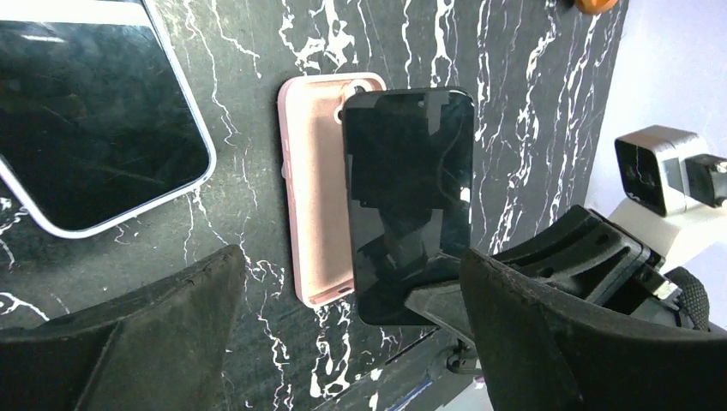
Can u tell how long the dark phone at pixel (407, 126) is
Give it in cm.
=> 13.9 cm.
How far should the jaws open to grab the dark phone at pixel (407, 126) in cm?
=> 6.8 cm.
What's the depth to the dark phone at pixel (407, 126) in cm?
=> 19.3 cm.
